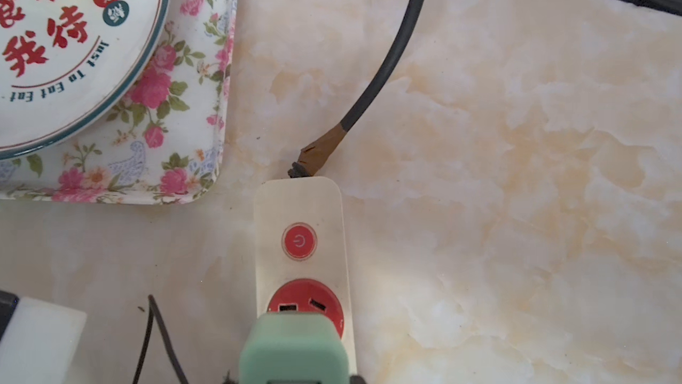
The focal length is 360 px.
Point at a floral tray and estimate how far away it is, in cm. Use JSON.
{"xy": [145, 156], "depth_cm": 22.2}
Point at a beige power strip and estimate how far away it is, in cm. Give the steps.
Position in the image: (298, 207)
Edges: (256, 282), (348, 273)
Size in pixels = √((348 − 256)² + (282 − 273)²) = 92 px
Actual size ≈ 4.5 cm
Depth = focal length × actual size ÷ size in pixels = 360 × 4.5 ÷ 92 = 17.6 cm
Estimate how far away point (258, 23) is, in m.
0.24
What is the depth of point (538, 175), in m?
0.21
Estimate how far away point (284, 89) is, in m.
0.23
